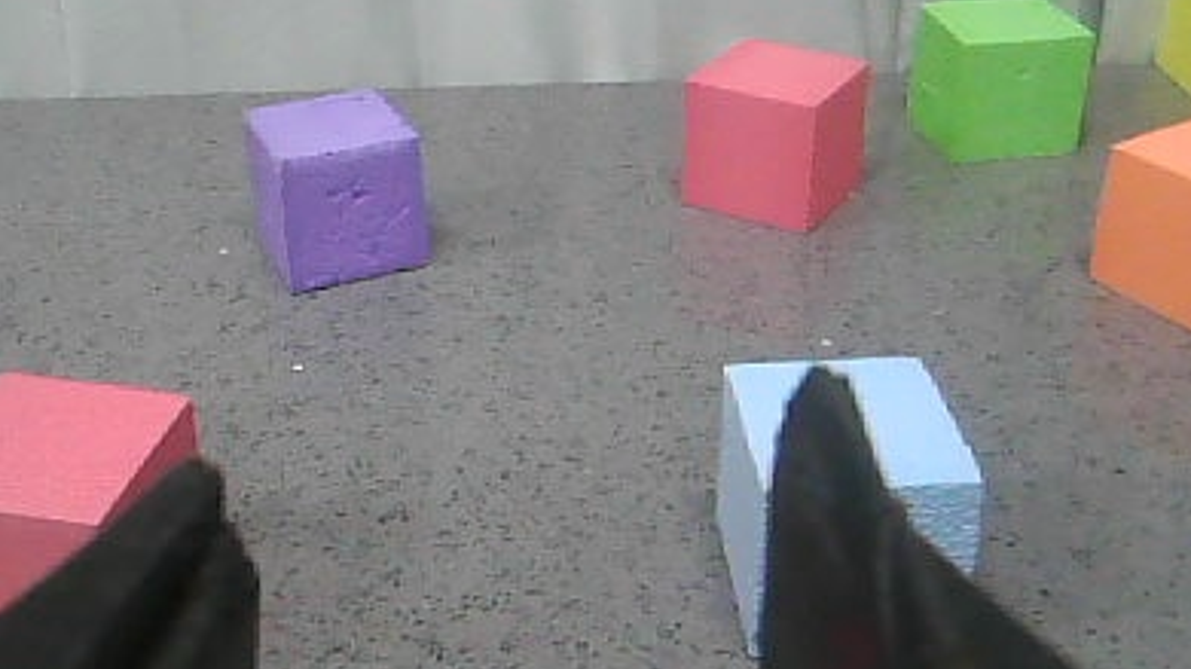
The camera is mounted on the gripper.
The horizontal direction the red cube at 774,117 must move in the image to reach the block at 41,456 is left.
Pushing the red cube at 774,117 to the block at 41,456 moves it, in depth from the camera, closer
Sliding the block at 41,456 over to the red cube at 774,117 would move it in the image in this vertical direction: up.
